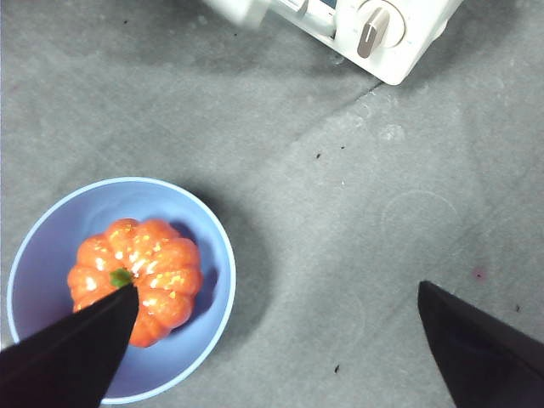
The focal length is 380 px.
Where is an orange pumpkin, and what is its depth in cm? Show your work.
Location: (146, 254)
Endpoints: (81, 243), (192, 309)
Span in the image = sqrt((192 - 81)^2 + (309 - 243)^2) = 129 px
True span ≈ 8.1 cm
Depth = focal length * true span / span in the image = 380 * 8.1 / 129 = 23.9 cm
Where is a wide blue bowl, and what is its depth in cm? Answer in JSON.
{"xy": [38, 293], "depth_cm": 24.3}
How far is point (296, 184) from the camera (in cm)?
31.4
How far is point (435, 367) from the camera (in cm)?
28.1
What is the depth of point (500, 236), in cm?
31.1
